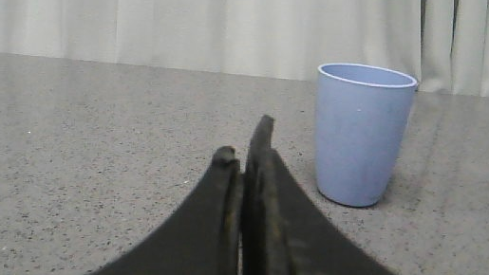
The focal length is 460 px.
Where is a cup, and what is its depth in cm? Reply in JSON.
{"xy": [363, 100], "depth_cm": 34.7}
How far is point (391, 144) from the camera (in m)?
0.363
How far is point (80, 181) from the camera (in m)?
0.380
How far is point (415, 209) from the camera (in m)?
0.386
